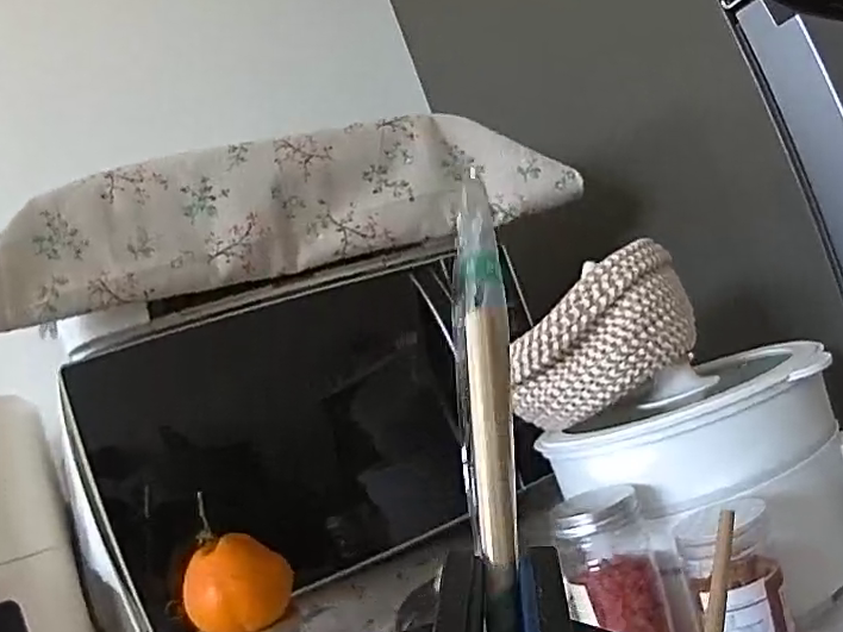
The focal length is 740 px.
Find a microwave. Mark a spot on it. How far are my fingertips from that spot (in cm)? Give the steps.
Where the fingertips would meet: at (509, 585), depth ≈ 12.9 cm
Microwave: at (289, 412), depth ≈ 59.9 cm
Forward = object depth - fingertip depth = 59.9 - 12.9 = 47.0 cm
Right of the fingertips ≈ -18.0 cm
Down from the fingertips ≈ -1.2 cm
Distance = √(forward² + right² + down²) = √(47.0² + (-18.0)² + (-1.2)²) = 50.3 cm
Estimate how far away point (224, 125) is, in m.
0.93
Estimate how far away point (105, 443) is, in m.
0.51
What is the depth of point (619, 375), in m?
0.50
